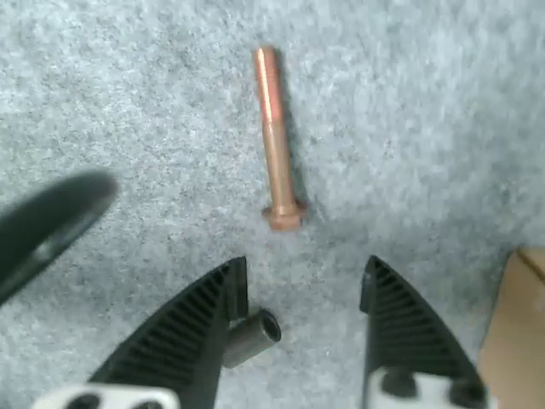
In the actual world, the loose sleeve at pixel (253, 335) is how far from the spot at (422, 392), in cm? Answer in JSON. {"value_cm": 13.5}
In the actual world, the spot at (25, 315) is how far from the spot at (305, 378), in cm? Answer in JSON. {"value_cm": 16.6}
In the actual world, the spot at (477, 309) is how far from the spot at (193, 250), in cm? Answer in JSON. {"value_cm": 15.0}
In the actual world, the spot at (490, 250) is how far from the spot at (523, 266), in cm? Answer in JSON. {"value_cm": 1.5}
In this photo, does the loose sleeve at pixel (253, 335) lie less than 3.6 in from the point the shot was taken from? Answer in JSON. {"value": false}
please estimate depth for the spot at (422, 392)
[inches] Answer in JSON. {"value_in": 2.9}
